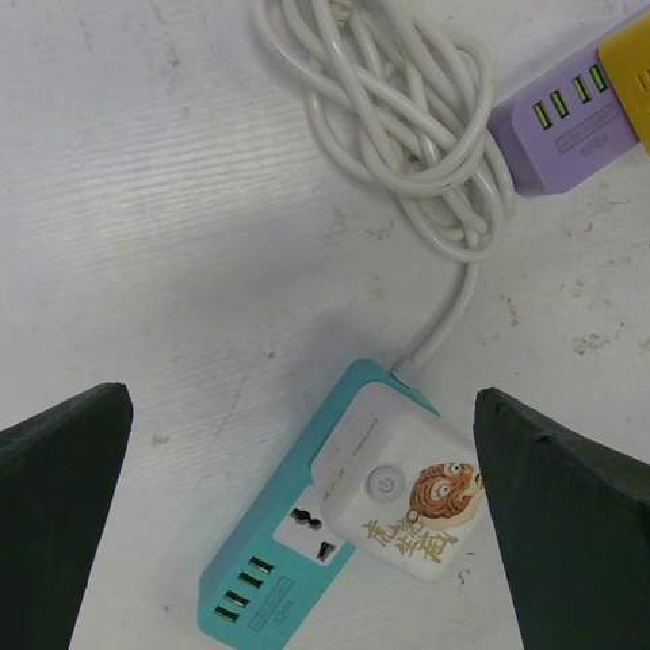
Looking at the light blue power strip at pixel <266, 582> and the white charger block at pixel <397, 480>, the camera sits closer to the white charger block.
To fit around the white charger block at pixel <397, 480>, the fingers should spread 0.069 metres.
